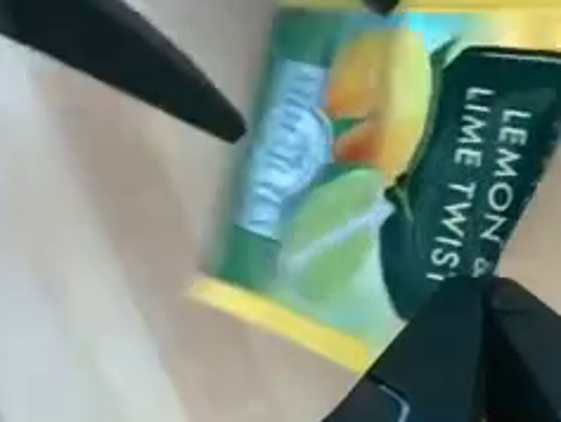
The yellow tea packet near column 389, row 157 appears at a camera distance of one hundred thirty-five millimetres.
Looking through the camera, point column 254, row 129 is about one hundred fifty-nine millimetres away.
Between point column 559, row 219 and point column 266, row 264, the lens is nearest to point column 559, row 219.
Point column 53, row 283 and point column 401, row 98 differ in depth, and the closer of them is point column 401, row 98.
Of point column 221, row 250 and point column 65, row 93, the more remote from the camera is point column 65, row 93.
